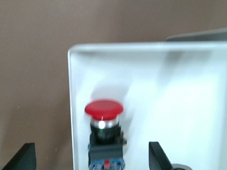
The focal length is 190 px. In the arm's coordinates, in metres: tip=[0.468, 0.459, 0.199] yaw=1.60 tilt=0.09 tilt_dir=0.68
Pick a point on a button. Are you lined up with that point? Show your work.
Button: pixel (103, 140)
Where the gripper would land: (92, 131)
Error right in the picture ≈ 0.012 m
Error up in the picture ≈ -0.009 m
Picture right, in the arm's axes = (cos(yaw), sin(yaw)) = (cos(1.60), sin(1.60)) = (-0.029, 1.000)
Picture up, in the arm's axes = (-sin(yaw), cos(yaw)) = (-1.000, -0.029)
Move = error right × picture right + error up × picture up = 0.012 × (-0.029, 1.000) + (-0.009) × (-1.000, -0.029) = (0.009, 0.012) m
Target = tip + move = (0.468, 0.459) + (0.009, 0.012) = (0.477, 0.471) m
Length of the move = √(0.009² + 0.012²) = 0.015 m
Lined up (within 0.02 m)? 0.015 < 0.02, so yes
